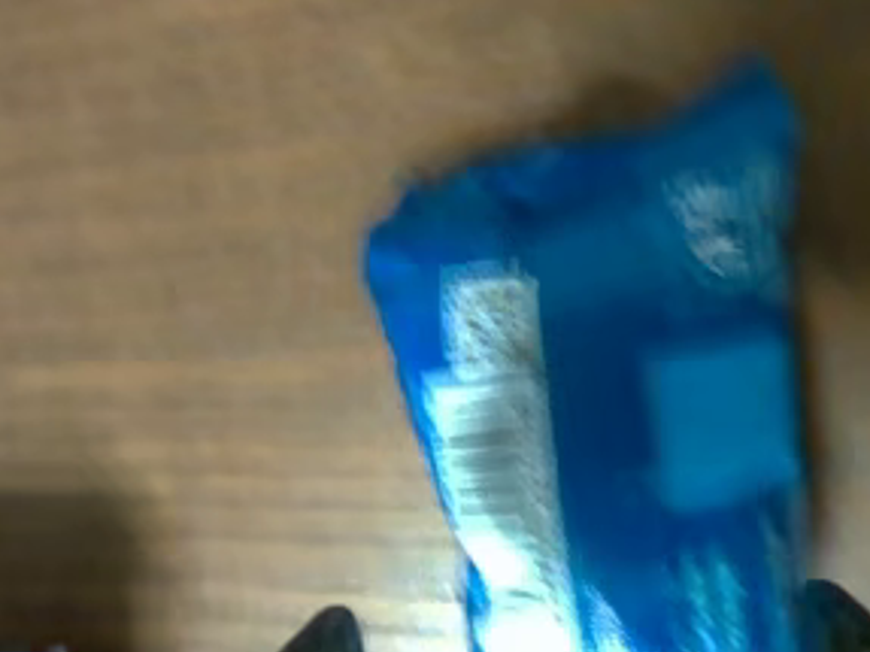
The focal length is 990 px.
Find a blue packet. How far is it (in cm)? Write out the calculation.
Pixel: (580, 283)
Edge pixels: (434, 477), (801, 466)
Apparent span = sqrt((801 - 434)^2 + (477 - 466)^2) = 367 px
True span: about 4.5 cm
Distance = focal length * true span / apparent span = 990 * 4.5 / 367 = 12.1 cm
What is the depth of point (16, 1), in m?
0.161
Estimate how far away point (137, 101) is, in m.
0.158
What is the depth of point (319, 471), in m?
0.158
